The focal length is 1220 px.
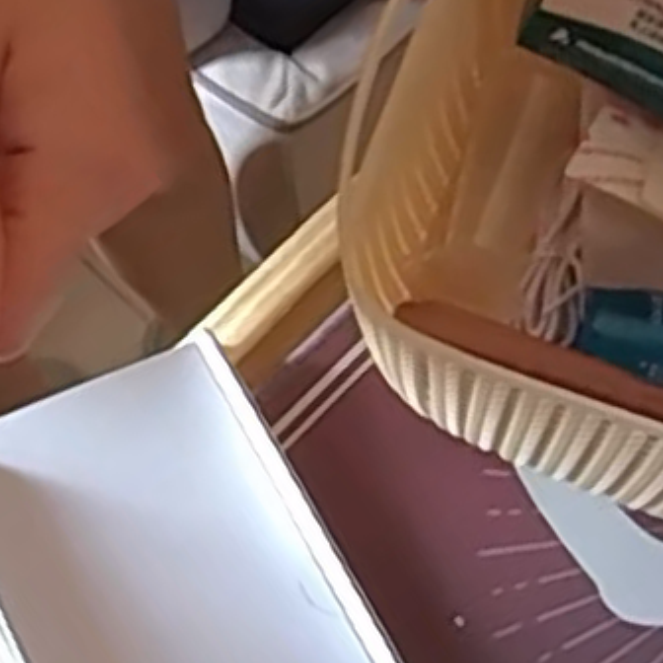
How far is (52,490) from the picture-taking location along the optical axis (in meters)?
0.346

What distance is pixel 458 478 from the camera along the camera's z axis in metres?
0.367

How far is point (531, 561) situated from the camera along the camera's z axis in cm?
35.7

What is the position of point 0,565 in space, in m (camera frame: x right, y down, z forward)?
(-0.090, 0.064, 0.326)

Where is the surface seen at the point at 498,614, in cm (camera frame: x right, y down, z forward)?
(4.9, 8.3, 35.1)

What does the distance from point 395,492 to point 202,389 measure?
6.7 centimetres

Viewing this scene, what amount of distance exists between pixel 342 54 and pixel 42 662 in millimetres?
644

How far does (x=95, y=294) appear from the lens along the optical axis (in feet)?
3.772

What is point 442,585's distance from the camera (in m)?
0.354

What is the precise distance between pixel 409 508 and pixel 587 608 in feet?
0.195

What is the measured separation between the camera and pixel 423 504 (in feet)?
1.193

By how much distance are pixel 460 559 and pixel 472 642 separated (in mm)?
25

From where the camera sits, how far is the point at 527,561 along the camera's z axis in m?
0.358

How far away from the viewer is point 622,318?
1.145ft

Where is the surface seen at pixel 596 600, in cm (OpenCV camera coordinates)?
(7.8, 7.9, 35.2)

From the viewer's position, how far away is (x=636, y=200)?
0.339 meters

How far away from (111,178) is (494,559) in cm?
18.3

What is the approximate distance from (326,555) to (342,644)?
2.6cm
